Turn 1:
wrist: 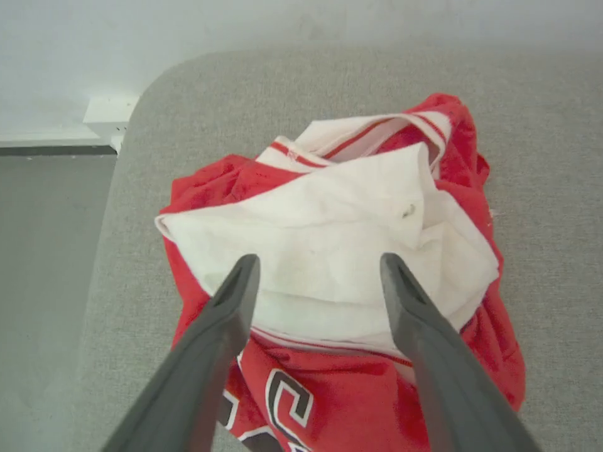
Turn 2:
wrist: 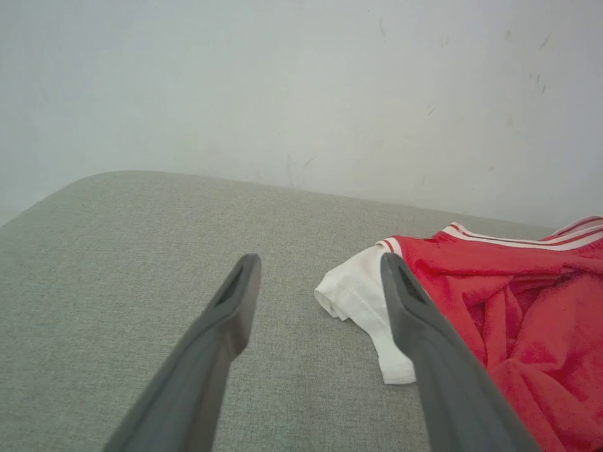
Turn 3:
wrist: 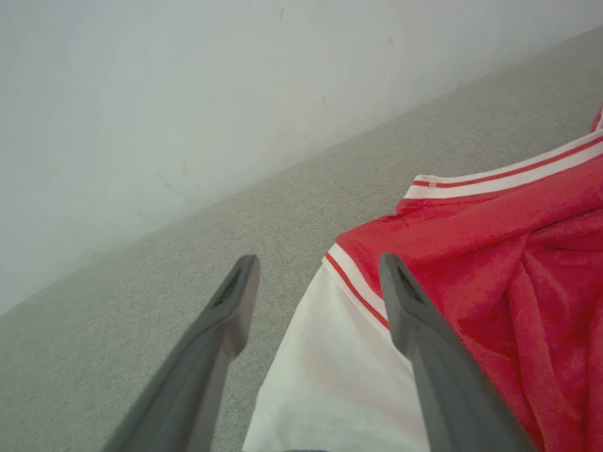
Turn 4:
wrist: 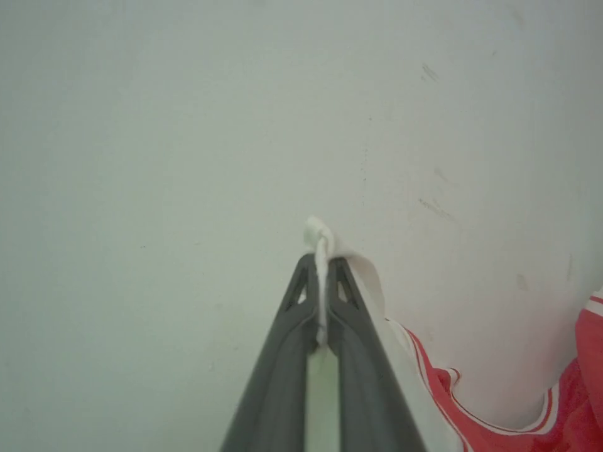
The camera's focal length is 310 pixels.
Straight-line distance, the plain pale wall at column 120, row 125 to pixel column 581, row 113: 34.4cm.
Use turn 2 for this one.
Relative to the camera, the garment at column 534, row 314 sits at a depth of 21.9cm.
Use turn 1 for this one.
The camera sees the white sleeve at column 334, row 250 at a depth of 14.2cm.
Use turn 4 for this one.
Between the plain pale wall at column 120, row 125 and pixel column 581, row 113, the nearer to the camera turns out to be the plain pale wall at column 120, row 125.
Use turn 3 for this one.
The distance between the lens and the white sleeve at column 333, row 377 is 17.4cm.
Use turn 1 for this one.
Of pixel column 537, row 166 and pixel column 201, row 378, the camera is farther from pixel column 537, row 166.
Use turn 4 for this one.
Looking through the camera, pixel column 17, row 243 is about 15.5cm away.
